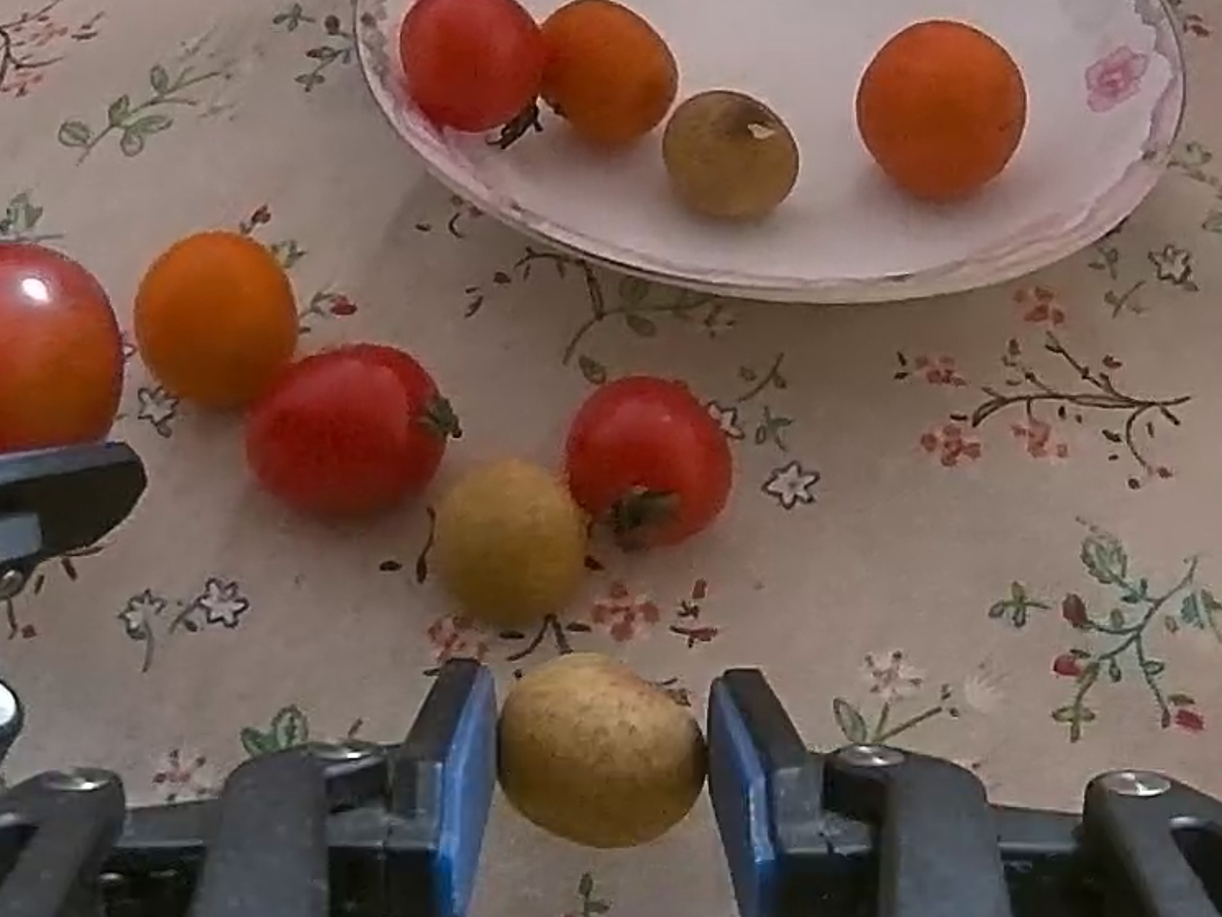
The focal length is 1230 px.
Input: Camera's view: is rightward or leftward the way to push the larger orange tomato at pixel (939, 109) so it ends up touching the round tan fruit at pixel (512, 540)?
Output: Leftward.
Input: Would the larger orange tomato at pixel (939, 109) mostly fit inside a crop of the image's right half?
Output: Yes.
